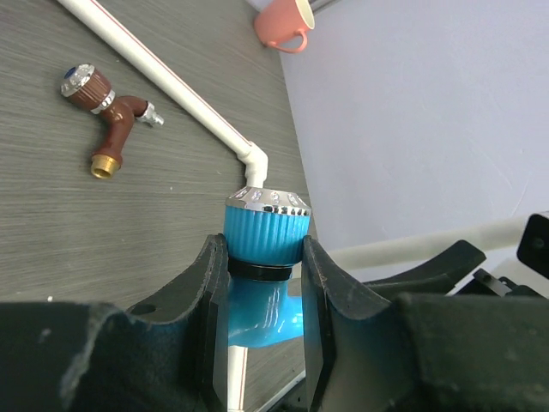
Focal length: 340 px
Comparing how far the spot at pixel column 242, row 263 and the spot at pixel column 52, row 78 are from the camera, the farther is the spot at pixel column 52, row 78.
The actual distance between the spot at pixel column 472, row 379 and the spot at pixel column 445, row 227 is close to 666 mm.
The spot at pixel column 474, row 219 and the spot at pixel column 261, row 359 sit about 443 mm from each other.
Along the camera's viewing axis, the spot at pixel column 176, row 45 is 464 mm out.
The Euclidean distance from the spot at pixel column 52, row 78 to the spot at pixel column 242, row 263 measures 292 mm.
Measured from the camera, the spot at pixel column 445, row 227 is 625 mm away.
